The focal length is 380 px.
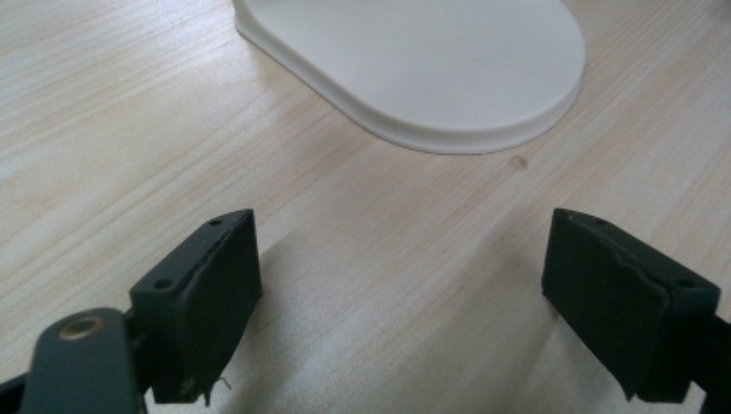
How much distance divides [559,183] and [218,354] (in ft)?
0.378

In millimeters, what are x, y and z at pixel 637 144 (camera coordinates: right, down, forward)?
(99, -23, 135)

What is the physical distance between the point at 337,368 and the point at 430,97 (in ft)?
0.308

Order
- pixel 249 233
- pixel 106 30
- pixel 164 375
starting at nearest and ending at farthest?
pixel 164 375
pixel 249 233
pixel 106 30

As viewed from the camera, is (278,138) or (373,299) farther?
(278,138)

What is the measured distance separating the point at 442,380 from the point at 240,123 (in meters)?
0.109

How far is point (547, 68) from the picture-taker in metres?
0.143

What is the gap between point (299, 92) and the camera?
0.478 ft

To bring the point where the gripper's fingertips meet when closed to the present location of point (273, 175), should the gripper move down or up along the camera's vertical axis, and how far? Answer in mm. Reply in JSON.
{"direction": "up", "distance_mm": 18}

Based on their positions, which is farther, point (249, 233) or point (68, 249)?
point (68, 249)

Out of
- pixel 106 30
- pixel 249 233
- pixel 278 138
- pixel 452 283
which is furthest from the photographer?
pixel 106 30

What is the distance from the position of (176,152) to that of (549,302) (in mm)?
130

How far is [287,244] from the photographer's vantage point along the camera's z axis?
0.379 ft

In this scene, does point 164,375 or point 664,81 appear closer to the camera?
point 164,375

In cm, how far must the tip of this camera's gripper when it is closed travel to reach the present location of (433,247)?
1.2

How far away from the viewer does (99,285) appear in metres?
0.108

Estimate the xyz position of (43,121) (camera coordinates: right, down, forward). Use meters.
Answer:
(-0.119, -0.032, 0.137)

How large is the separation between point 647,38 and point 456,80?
0.323ft

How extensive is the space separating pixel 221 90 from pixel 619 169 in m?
0.150

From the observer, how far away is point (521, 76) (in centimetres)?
14.0

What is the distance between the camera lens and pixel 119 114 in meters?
0.140

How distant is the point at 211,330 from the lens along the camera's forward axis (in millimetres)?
68

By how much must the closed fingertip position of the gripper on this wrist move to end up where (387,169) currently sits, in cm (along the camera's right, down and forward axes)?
(-0.2, -2.0, 1.5)

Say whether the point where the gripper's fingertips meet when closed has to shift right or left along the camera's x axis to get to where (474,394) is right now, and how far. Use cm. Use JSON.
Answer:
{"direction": "right", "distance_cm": 1.9}

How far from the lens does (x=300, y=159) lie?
13.0 cm

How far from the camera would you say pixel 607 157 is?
0.435ft

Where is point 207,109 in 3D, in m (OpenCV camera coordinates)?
(-0.060, -0.037, 0.141)
